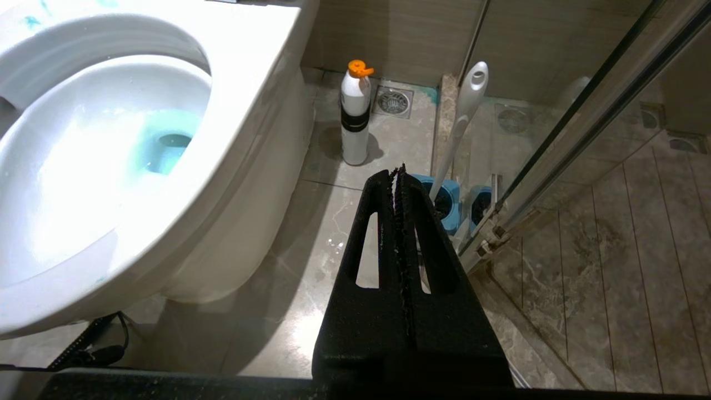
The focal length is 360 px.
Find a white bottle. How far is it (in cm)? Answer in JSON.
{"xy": [356, 82], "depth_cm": 65.7}
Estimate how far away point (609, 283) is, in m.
0.732
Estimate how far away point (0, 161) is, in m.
0.447
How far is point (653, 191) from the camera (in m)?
0.847
